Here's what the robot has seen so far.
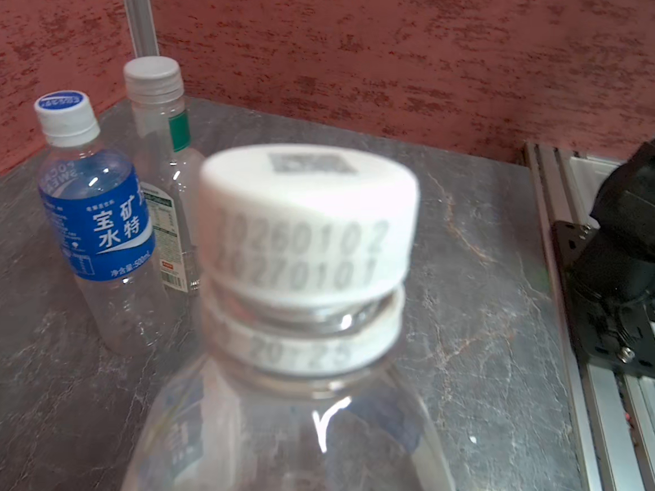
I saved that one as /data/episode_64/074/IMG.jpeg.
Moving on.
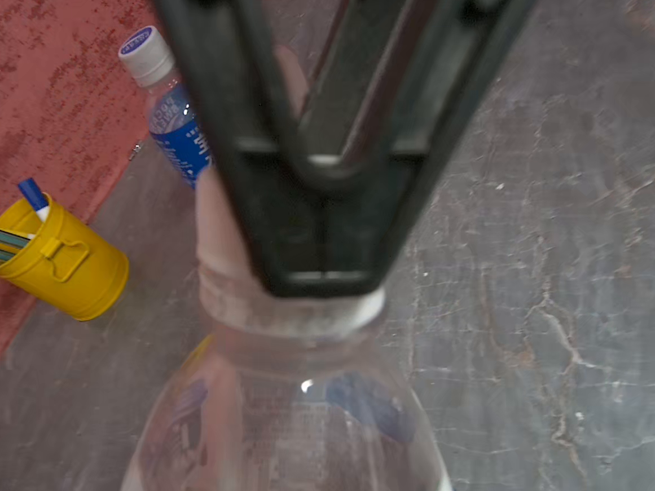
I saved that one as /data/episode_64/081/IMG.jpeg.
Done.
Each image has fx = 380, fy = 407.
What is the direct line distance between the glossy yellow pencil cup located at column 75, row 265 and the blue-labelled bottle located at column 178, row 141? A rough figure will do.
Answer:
21 cm
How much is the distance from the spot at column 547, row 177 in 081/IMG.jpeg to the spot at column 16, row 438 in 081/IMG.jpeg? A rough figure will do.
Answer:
56 cm
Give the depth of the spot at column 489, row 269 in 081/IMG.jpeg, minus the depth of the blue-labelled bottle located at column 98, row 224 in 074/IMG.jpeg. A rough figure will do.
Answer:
7 cm
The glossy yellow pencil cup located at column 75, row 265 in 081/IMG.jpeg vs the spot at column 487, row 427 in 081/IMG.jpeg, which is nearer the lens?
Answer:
the spot at column 487, row 427 in 081/IMG.jpeg
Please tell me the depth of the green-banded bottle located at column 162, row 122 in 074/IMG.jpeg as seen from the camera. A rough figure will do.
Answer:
28 cm
